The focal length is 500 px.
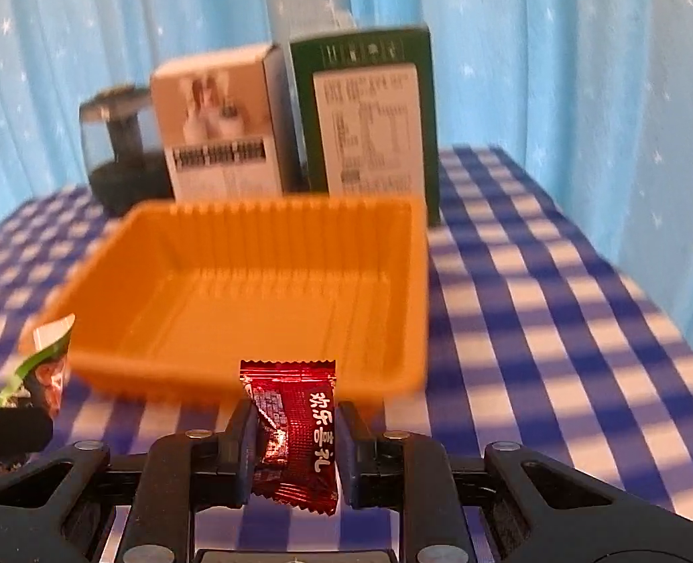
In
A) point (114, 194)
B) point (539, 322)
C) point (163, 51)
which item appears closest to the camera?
point (539, 322)

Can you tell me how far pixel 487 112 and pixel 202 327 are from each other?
0.546m

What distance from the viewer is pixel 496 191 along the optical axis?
1.884ft

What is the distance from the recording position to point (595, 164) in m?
0.734

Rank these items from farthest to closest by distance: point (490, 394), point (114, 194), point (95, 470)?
point (114, 194) → point (490, 394) → point (95, 470)

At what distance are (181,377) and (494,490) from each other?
22.7 cm

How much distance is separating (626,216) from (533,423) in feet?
2.055

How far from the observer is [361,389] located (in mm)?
256

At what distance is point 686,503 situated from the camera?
8.88 inches

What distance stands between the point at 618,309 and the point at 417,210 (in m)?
0.191

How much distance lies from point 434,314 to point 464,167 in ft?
1.081

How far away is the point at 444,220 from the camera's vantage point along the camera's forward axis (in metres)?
0.523

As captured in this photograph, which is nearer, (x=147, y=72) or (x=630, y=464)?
(x=630, y=464)

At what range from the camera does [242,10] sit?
77.9 centimetres

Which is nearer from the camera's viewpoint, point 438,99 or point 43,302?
point 43,302

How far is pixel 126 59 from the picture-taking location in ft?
2.605

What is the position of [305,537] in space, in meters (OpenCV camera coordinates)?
(-0.020, 0.139, 0.247)

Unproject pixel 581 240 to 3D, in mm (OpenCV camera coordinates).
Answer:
(235, -41, 460)

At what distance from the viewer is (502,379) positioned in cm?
33.3

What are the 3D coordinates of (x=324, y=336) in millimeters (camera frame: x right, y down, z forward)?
(-17, 42, 384)

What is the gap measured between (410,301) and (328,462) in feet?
0.636

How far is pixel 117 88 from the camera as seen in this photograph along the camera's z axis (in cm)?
56.7

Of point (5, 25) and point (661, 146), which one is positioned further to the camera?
point (5, 25)
